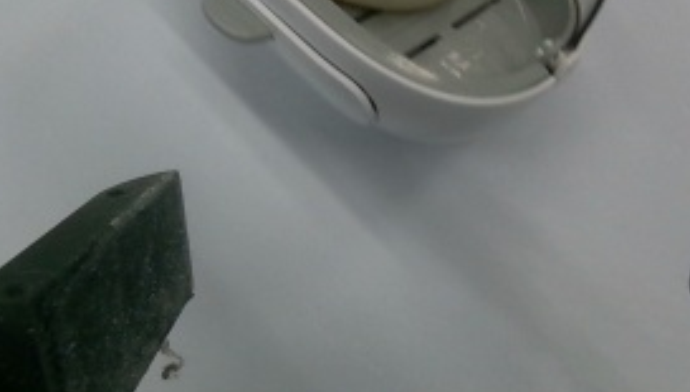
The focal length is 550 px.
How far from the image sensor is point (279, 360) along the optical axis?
0.555ft

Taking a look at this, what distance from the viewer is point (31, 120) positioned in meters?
0.197

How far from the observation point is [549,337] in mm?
160

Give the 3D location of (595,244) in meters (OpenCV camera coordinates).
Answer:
(0.077, 0.015, 0.164)

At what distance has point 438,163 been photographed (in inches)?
6.91

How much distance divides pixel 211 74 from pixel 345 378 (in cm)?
10.9

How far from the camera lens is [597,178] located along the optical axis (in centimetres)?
16.8

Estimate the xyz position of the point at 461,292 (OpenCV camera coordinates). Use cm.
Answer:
(3.6, 2.9, 16.6)

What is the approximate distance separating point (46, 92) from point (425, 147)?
0.436 ft

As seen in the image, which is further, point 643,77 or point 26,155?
point 26,155

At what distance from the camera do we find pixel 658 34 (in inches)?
6.90

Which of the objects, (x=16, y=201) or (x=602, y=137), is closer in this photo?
(x=602, y=137)

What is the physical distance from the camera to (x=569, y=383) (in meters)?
0.157

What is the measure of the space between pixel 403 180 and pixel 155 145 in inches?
3.29

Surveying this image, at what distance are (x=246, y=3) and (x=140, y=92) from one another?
0.191ft

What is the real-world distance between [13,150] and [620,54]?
0.682ft

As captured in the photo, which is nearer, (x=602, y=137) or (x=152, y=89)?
(x=602, y=137)

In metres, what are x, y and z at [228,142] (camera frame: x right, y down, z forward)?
(-0.038, -0.018, 0.186)

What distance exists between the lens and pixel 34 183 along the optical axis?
19.1 cm

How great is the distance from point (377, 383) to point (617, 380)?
0.070 metres

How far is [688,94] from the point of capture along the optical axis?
17.0 cm
